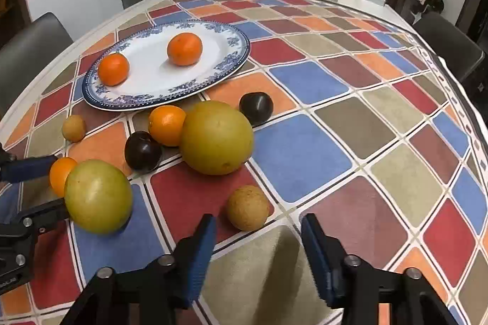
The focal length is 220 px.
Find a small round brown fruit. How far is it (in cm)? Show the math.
Position in the image: (248, 207)
Edge pixels: (234, 190), (260, 227)
Apparent size = √((260 - 234)² + (227 - 190)²) = 45 px
True size ≈ 2.6 cm
Distance = focal length · true size / apparent size = 220 · 2.6 / 45 = 12.7 cm
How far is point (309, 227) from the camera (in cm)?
10.3
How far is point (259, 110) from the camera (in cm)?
16.7
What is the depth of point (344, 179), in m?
0.16
